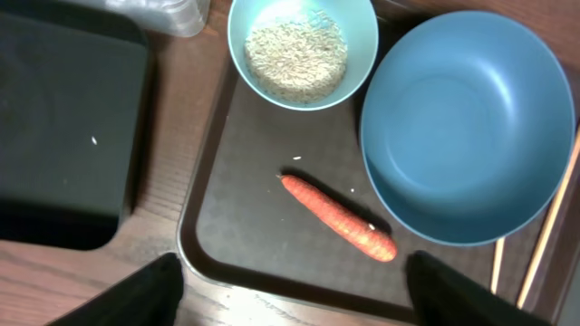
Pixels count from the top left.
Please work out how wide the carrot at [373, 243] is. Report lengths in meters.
About 0.022 m, judging by the image.

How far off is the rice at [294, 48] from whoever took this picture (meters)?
Around 0.261 m.

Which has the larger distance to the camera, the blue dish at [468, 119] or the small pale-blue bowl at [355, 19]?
The blue dish is more distant.

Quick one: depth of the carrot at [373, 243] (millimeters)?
269 mm from the camera.

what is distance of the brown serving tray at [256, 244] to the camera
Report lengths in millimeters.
It's about 284 mm away.

